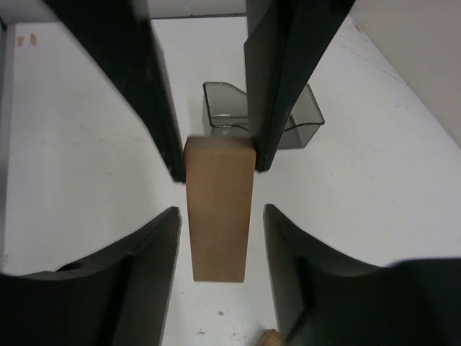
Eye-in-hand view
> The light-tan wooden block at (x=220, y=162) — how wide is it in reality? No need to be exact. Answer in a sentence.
It measures about 3cm.
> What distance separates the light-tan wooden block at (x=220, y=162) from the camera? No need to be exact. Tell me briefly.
12cm from the camera.
